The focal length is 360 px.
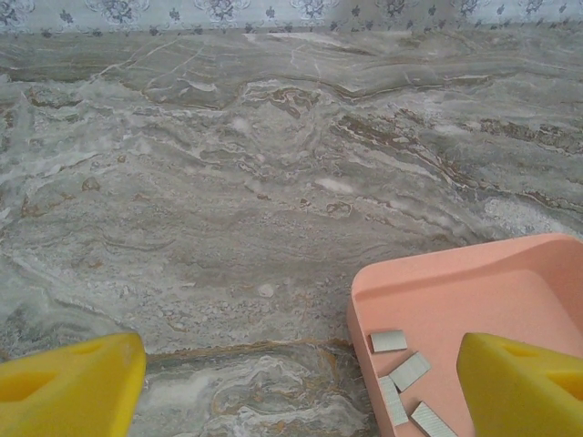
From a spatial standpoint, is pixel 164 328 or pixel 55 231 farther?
pixel 55 231

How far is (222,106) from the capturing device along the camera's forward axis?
1.173 ft

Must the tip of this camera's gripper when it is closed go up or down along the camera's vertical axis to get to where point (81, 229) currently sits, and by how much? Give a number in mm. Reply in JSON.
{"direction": "up", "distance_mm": 27}

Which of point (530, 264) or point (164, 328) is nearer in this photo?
point (164, 328)

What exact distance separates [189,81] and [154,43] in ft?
0.28

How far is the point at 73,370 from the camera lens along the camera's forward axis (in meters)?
0.07

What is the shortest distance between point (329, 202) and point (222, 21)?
29.5 cm

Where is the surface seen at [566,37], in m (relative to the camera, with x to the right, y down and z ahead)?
(0.403, -0.270, 0.528)

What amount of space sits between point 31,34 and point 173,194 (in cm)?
28.9

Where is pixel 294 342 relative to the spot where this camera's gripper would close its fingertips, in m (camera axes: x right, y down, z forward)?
(-0.002, 0.046, 0.140)

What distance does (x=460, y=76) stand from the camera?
1.436 ft

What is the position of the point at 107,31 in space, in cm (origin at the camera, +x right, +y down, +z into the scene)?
(-22.1, -22.0, 41.4)

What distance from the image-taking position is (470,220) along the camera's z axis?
1.008 ft

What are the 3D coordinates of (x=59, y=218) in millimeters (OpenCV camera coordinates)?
(-178, -1, 266)

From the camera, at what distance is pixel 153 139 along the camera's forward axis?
32.2 centimetres

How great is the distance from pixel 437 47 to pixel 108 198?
0.44 m

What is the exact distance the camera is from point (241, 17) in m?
0.44

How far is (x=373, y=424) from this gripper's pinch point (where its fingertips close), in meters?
0.15

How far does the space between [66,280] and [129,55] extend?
0.27 meters

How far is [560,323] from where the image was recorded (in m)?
0.26

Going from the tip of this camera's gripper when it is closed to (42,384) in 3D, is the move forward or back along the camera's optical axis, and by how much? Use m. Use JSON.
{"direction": "back", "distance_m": 0.023}

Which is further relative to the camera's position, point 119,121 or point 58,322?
point 119,121

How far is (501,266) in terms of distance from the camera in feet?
0.89

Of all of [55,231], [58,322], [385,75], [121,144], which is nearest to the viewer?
[58,322]

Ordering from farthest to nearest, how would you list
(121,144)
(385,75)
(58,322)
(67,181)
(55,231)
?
(385,75) > (121,144) > (67,181) > (55,231) > (58,322)

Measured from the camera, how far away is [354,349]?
22.7cm

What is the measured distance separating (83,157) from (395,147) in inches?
11.15
